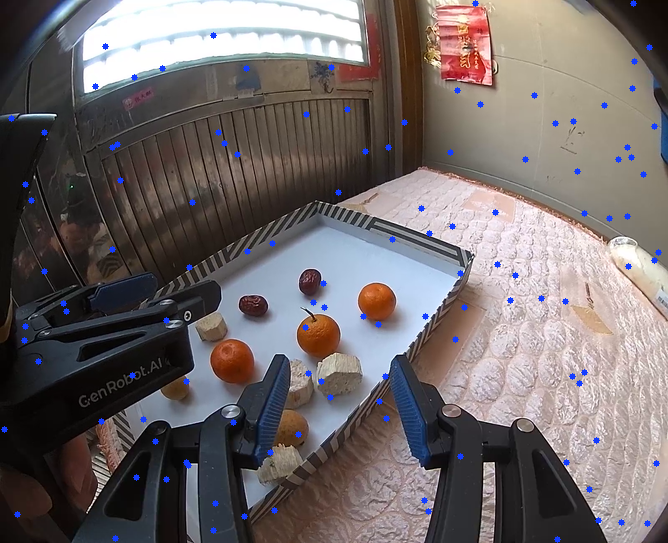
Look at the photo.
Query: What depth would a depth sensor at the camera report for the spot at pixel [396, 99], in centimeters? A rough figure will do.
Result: 56 centimetres
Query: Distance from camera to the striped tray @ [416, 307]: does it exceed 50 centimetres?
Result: No
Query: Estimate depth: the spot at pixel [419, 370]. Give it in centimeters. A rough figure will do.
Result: 18 centimetres
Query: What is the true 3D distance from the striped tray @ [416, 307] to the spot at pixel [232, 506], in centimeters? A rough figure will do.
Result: 22 centimetres
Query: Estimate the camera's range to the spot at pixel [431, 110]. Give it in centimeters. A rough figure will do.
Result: 61 centimetres
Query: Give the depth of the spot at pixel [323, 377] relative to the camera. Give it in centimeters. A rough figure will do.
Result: 16 centimetres
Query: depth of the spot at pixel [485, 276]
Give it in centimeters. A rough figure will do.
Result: 26 centimetres
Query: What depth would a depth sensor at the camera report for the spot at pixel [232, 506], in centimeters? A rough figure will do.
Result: 4 centimetres
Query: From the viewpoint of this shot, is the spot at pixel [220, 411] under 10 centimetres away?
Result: Yes
